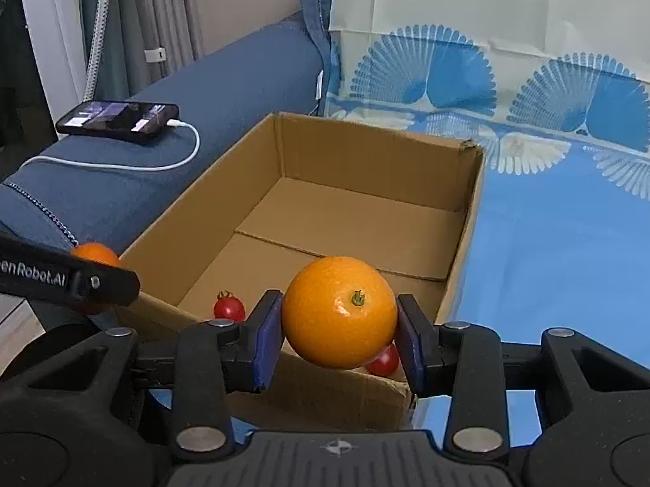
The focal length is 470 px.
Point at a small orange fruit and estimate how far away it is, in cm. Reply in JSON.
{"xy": [339, 306], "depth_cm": 11.9}
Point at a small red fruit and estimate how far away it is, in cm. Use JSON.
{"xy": [227, 306], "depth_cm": 44.4}
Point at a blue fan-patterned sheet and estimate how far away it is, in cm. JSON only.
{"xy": [625, 66], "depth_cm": 68.3}
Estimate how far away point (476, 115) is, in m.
0.819
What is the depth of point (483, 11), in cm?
74.8
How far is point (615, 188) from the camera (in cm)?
65.5
